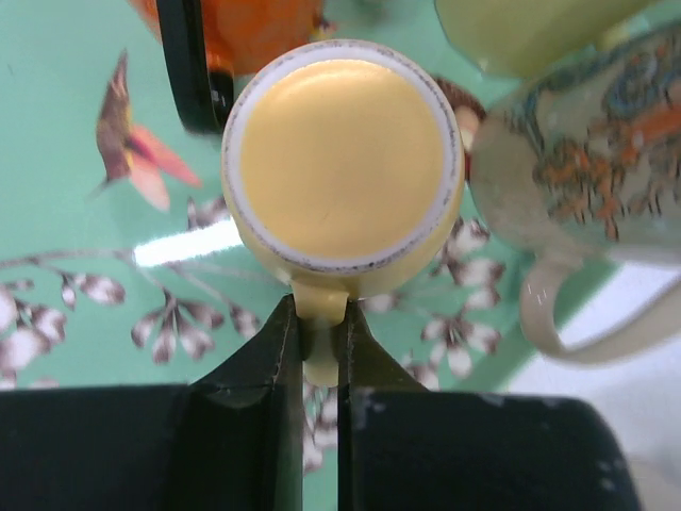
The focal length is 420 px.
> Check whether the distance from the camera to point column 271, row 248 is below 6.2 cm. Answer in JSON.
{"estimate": false}
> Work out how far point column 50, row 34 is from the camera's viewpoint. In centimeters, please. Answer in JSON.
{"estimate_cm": 18.6}
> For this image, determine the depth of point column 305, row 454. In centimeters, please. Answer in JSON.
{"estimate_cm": 22.2}
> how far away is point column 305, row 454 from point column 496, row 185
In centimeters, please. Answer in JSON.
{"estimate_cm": 16.6}
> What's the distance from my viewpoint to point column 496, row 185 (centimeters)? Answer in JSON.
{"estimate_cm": 18.8}
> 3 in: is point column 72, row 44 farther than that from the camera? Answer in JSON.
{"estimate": true}
